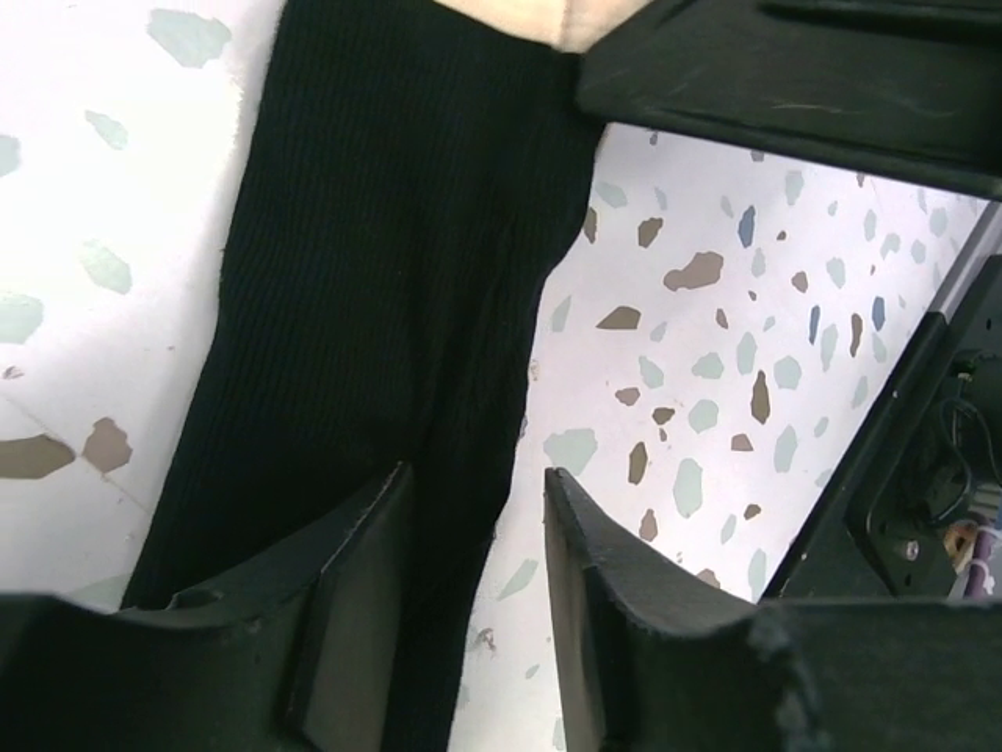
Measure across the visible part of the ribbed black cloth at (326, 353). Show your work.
True size ≈ 7.9 cm
Opposite edges: (218, 324), (523, 406)
Size in the image = √((523 − 218)² + (406 − 324)²) = 316 px
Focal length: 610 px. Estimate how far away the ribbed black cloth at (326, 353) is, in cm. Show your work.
Depth = focal length × true size ÷ size in the image = 610 × 7.9 ÷ 316 = 15.2 cm
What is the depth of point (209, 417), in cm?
12.8
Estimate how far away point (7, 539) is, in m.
0.112
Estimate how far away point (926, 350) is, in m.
0.307
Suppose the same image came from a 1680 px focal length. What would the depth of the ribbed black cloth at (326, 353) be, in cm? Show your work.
Depth = focal length × true size ÷ size in the image = 1680 × 7.9 ÷ 316 = 42.0 cm
